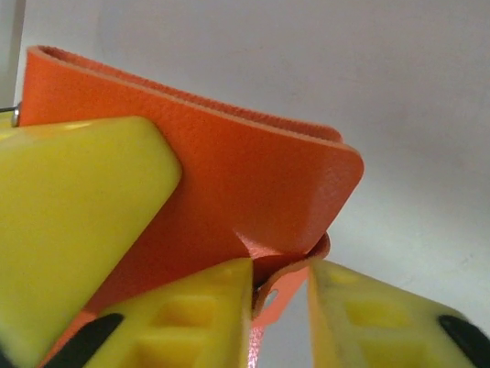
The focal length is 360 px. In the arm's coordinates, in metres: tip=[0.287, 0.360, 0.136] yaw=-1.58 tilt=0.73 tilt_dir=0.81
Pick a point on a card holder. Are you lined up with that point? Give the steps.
Card holder: at (232, 184)
Spot straight below the gripper: (281, 276)
Offset right in the picture ≈ 0.001 m
Offset up in the picture ≈ 0.026 m
Picture right, in the arm's axes = (cos(yaw), sin(yaw)) = (cos(-1.58), sin(-1.58)) = (-0.009, -1.000)
Picture up, in the arm's axes = (-sin(yaw), cos(yaw)) = (1.000, -0.009)
Move = offset right * picture right + offset up * picture up = 0.001 * (-0.009, -1.000) + 0.026 * (1.000, -0.009) = (0.026, -0.001) m
Target = tip + move = (0.287, 0.360) + (0.026, -0.001) = (0.313, 0.359) m
Distance to move = sqrt(0.026^2 + (-0.001)^2) = 0.026 m
Lined up (within 0.02 m)? 0.026 >= 0.02, so no
